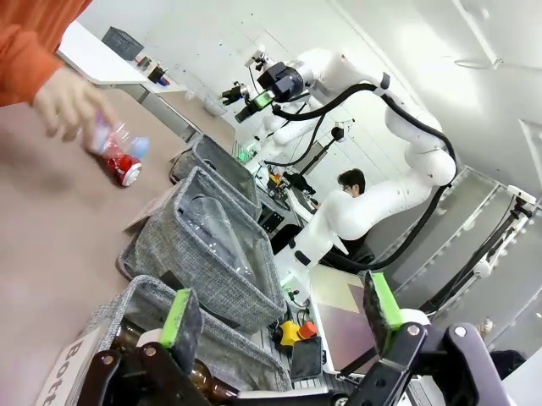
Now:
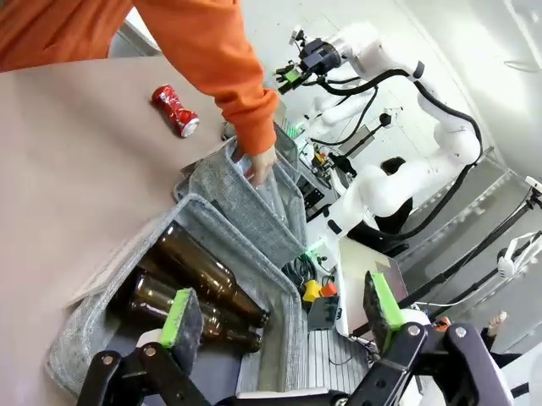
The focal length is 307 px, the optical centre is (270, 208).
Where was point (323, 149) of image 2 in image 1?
[276, 169]
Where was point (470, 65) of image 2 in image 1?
[418, 68]
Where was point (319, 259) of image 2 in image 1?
[291, 294]
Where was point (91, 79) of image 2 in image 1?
[15, 128]
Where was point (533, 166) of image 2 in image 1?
[491, 159]
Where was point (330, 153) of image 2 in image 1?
[285, 172]
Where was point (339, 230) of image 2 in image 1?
[308, 261]
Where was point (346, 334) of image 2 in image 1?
[334, 372]
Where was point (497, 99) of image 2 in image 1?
[448, 98]
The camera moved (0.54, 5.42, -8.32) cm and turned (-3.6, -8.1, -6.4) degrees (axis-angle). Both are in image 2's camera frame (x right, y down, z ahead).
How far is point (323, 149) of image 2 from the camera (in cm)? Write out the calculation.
Same point in image 1: (276, 169)
Lens distortion: small
Without the rotation = (276, 169) rotated by (3.6, 8.1, 6.4) degrees = (326, 152)
Parallax in x = 326 - 323 = 3 px, too small to triangulate
Estimated depth ~ 263.8 cm
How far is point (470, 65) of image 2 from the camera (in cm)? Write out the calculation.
Same point in image 1: (418, 68)
Lens distortion: too large to triangulate
Estimated depth ~ 244.5 cm
